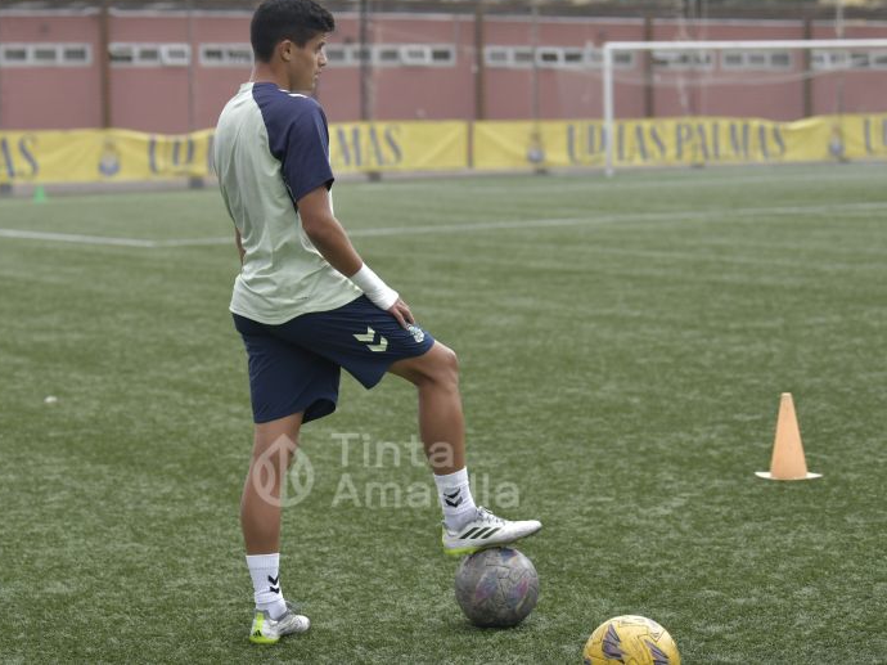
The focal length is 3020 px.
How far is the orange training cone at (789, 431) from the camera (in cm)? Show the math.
Edges: (787, 392), (787, 481)
True size ≈ 37.3 cm
Apparent size = 481 − 392 = 89 px
Distance = focal length × true size ÷ apparent size = 3020 × 37.3 ÷ 89 = 1265.7 cm
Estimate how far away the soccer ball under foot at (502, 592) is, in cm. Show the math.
Edges: (454, 587), (539, 587)
True size ≈ 25.8 cm
Apparent size = 539 − 454 = 85 px
Distance = focal length × true size ÷ apparent size = 3020 × 25.8 ÷ 85 = 916.7 cm
